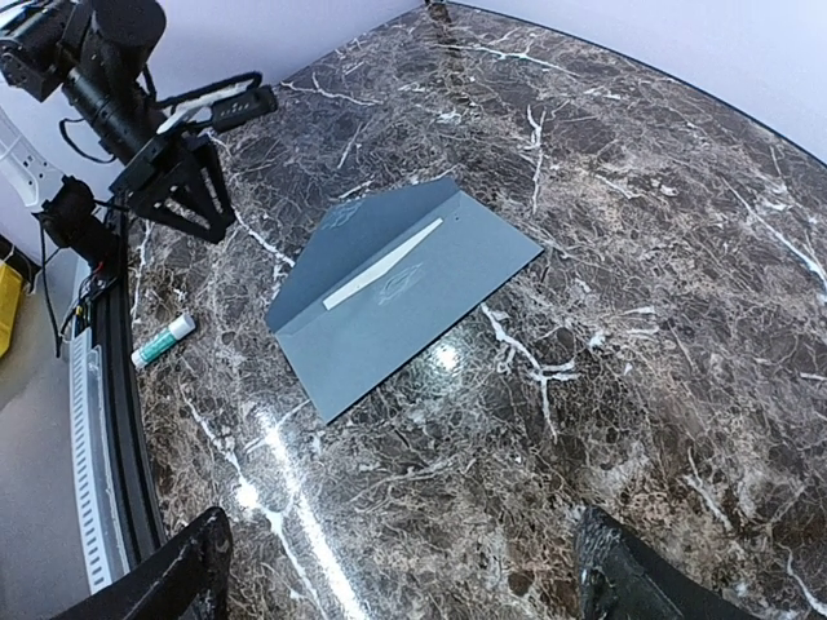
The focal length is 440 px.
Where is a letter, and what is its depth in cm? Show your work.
Location: (381, 265)
Endpoints: (325, 307), (439, 226)
Apparent size = sqrt((439 - 325)**2 + (307 - 226)**2) = 140 px
Real size ~ 12.3 cm
Depth = focal length * real size / apparent size = 440 * 12.3 / 140 = 38.7 cm
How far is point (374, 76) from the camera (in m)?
0.602
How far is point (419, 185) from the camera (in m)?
0.397
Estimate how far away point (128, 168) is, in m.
0.286
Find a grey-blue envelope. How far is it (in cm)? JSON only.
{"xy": [427, 323], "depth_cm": 34.2}
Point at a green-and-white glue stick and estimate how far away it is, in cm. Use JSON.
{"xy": [162, 340], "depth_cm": 41.8}
